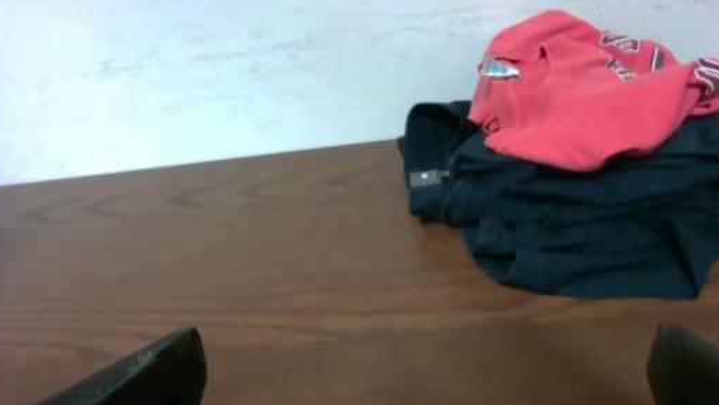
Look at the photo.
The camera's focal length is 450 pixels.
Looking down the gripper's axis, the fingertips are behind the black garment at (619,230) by 23.9cm.
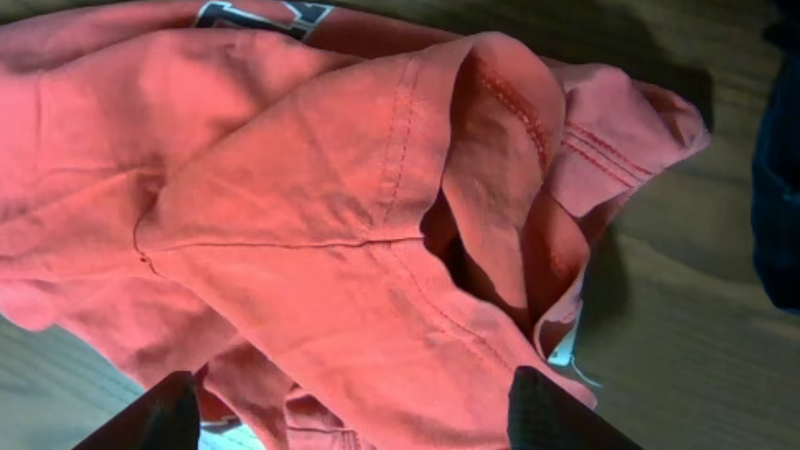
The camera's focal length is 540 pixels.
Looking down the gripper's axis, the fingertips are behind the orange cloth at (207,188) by 12.2cm.
